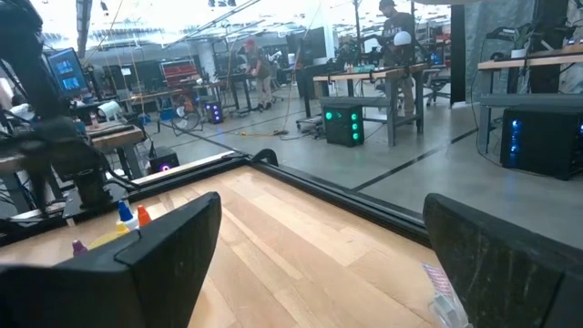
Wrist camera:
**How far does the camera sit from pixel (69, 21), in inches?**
131.7 in

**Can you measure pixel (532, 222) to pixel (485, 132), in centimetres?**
139.7 cm

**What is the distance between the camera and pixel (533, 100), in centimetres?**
225.9 cm

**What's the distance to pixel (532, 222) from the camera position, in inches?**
63.9 in

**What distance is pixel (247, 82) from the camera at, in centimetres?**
490.3 cm

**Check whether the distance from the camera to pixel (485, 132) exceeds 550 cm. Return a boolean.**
false

